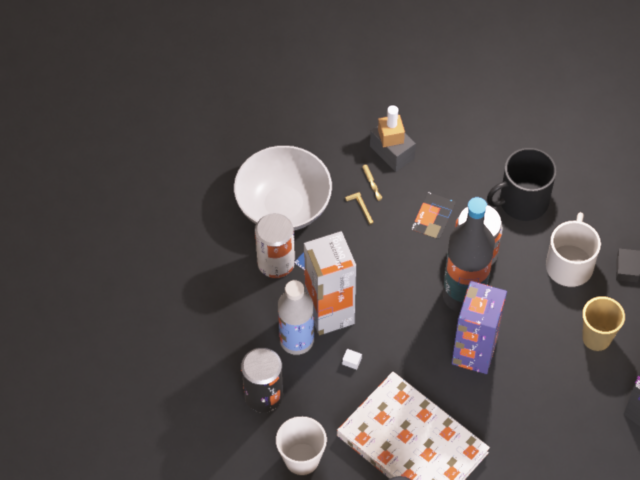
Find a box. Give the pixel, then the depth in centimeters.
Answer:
(478,327), 263.1 centimeters

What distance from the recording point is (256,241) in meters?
2.790

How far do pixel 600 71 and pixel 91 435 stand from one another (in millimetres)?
1191

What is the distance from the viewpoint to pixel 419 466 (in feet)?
8.712

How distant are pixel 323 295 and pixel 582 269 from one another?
18.41 inches

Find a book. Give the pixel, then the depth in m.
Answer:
(411,435), 2.683 m

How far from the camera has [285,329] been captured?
8.909 ft

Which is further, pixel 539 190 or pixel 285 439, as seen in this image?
pixel 539 190

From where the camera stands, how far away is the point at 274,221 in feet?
9.117

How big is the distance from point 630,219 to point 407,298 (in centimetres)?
43.9

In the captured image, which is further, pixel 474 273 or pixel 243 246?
pixel 243 246

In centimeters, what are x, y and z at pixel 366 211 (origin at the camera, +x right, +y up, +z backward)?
(8.4, 5.2, -292.2)

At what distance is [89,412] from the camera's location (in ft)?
8.967

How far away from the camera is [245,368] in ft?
8.655

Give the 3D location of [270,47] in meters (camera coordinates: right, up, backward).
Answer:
(-0.096, 0.373, -3.119)

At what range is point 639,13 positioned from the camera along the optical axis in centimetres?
315.5

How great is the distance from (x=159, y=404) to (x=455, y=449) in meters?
0.508

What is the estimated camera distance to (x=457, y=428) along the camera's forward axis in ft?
8.823
